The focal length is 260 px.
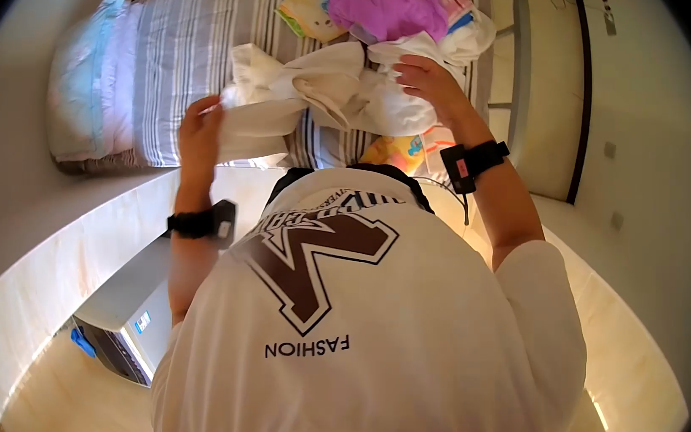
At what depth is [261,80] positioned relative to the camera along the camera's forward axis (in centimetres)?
67.4

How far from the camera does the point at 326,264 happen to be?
212 mm

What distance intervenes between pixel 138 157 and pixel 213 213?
0.83 m

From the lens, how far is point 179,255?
0.977 feet

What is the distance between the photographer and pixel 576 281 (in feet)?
1.44

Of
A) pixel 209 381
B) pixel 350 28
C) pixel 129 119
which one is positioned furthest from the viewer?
pixel 129 119

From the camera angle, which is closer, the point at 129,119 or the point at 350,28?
the point at 350,28

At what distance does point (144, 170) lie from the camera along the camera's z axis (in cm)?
81.5

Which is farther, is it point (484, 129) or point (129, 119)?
point (129, 119)

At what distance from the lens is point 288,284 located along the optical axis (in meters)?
0.21

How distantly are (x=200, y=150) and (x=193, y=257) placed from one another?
145mm

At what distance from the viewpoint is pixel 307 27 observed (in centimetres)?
60.9

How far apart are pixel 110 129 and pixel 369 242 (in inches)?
42.67

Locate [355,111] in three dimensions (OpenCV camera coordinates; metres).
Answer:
(0.031, -0.305, 0.713)

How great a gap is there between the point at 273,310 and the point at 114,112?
1.04 meters

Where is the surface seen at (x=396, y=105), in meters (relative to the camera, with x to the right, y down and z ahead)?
(0.141, -0.308, 0.663)

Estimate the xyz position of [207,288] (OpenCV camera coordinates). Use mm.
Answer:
(-138, 71, 225)

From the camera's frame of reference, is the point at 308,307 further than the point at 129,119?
No

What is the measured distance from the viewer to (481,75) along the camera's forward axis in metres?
0.65

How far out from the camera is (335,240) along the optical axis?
22.7 centimetres

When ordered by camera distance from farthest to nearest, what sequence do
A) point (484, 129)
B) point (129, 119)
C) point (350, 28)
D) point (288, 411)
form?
1. point (129, 119)
2. point (350, 28)
3. point (484, 129)
4. point (288, 411)

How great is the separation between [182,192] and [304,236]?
196 mm

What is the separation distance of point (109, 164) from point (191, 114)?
916 mm
